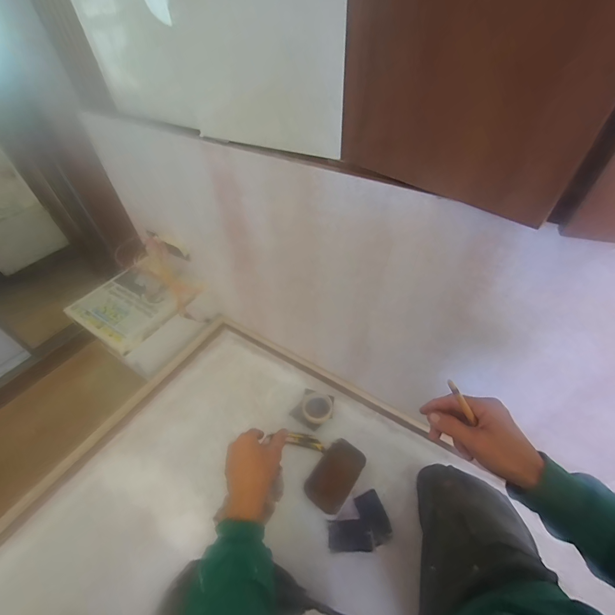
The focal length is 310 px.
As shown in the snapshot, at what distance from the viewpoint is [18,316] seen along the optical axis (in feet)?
5.25

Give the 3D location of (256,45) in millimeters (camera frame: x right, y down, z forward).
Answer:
(-86, -441, 514)

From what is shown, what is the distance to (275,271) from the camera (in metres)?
0.82

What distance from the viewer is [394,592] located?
27.24 inches

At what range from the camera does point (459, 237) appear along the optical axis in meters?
0.49

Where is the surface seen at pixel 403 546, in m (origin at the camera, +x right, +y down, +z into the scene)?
(0.232, 0.581, 0.743)

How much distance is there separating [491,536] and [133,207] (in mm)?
1291

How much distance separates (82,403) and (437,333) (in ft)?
5.34

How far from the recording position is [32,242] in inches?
64.63

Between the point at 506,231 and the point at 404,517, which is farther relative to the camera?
the point at 404,517

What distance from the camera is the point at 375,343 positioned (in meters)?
0.77

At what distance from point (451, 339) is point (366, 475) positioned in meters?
0.47

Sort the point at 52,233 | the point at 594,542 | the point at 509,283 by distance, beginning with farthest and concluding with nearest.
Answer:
the point at 52,233
the point at 509,283
the point at 594,542

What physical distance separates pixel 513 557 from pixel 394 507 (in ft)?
1.08

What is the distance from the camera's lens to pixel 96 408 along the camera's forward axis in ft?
4.88

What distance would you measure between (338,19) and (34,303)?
6.602 ft

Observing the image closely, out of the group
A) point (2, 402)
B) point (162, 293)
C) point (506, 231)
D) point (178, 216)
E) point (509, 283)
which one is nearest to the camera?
point (506, 231)

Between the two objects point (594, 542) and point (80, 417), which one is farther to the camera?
point (80, 417)

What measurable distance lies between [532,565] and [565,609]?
0.10 meters

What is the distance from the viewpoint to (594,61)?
27.6 cm

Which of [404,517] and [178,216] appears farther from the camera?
[178,216]

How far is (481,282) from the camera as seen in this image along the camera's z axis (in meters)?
0.52

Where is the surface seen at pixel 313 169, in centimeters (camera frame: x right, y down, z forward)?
(1.2, -25.4, 56.2)
